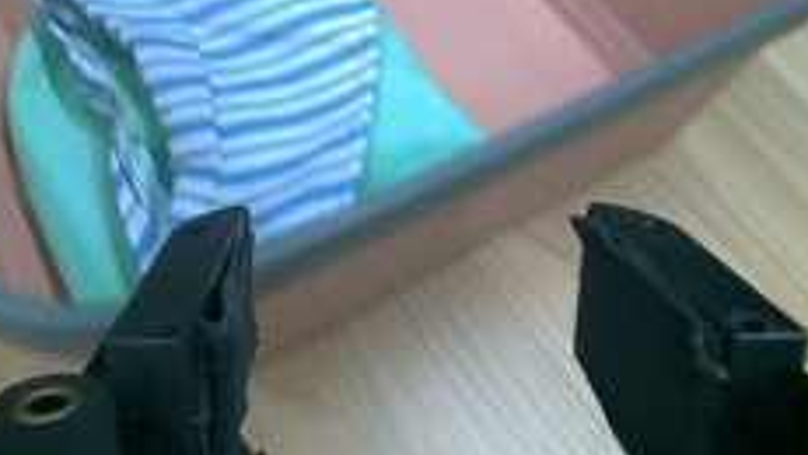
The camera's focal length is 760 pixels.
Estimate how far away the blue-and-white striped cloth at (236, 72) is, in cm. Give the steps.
Actual span ≈ 9.1 cm
Edges: (95, 107), (377, 39)
Span in pixels = √((377 − 95)² + (107 − 39)²) = 290 px
Distance = focal length × actual span ÷ span in pixels = 760 × 9.1 ÷ 290 = 23.8 cm
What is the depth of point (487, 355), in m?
0.234
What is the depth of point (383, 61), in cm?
24.8
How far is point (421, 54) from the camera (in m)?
0.289
